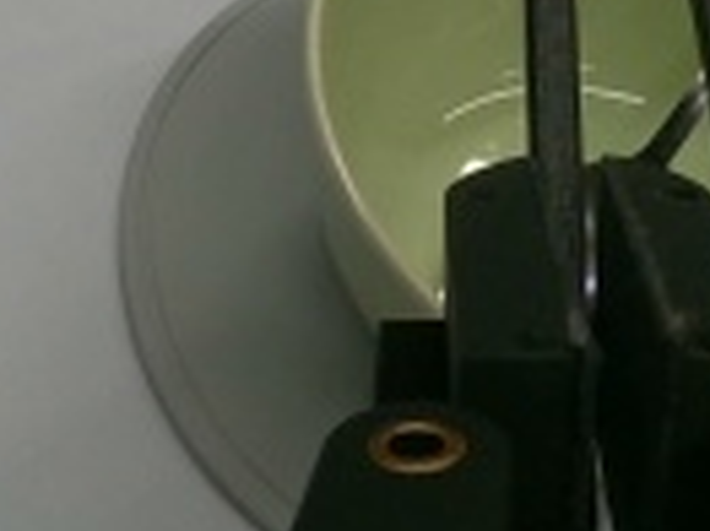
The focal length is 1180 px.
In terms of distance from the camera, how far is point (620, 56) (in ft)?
0.781

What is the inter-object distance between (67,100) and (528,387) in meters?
0.184

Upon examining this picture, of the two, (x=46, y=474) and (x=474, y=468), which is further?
(x=46, y=474)

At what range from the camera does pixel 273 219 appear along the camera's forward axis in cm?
23.3

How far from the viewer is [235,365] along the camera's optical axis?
21.7 centimetres

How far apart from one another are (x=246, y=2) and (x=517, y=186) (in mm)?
166

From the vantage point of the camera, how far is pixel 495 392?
0.080m

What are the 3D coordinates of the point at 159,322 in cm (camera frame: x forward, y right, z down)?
(21.9, -3.5, 1.0)

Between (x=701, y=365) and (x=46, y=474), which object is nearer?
(x=701, y=365)

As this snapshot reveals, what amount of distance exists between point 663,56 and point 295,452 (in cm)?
10.9

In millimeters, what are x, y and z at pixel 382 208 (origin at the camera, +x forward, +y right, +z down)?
(223, 6, -11)

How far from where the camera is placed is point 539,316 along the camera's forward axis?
8.3cm

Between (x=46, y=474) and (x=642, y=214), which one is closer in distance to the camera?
(x=642, y=214)

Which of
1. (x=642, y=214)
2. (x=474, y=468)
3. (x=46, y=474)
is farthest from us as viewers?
(x=46, y=474)

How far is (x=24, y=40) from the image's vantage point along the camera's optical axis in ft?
0.818

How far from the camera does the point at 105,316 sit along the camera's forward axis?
0.732ft

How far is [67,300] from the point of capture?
224 mm

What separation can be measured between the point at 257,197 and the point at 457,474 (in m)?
0.168

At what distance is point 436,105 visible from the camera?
230mm

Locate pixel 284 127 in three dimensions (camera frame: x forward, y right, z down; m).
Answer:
(0.243, -0.014, -0.029)

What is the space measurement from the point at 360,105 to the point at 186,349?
5.4 centimetres

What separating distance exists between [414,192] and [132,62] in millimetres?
69

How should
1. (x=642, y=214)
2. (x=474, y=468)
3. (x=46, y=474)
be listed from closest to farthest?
(x=474, y=468)
(x=642, y=214)
(x=46, y=474)
